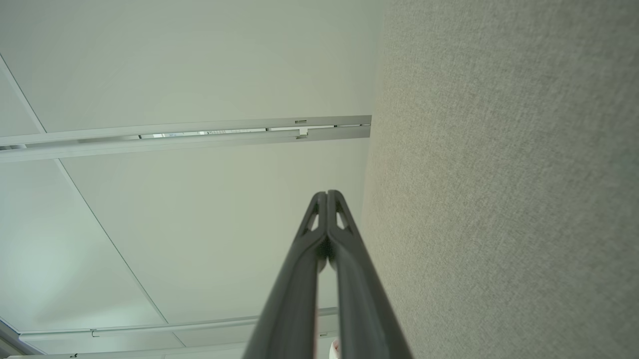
[request] Let me know the depth of the surface at (490,334). Use cm. Roughly is fine.
[reply] 17 centimetres.
[request] depth from camera for the surface at (181,260)
Use cm. Roughly is fine.
[reply] 103 centimetres.
[request] If you measured straight from the surface at (181,260) to the surface at (140,220) with a ruler, what would you get? Use cm. Roughly is fine.
[reply] 24 centimetres.
[request] Can you tell how far the surface at (237,172) is from the camera? Use cm. Roughly is fine.
[reply] 84 centimetres.
[request] How far is the surface at (140,220) from where the picture was taken? Use cm. Roughly is fine.
[reply] 90 centimetres.
[request] Determine whether the surface at (77,304) or the surface at (271,167) is closer to the camera.
[reply] The surface at (271,167).
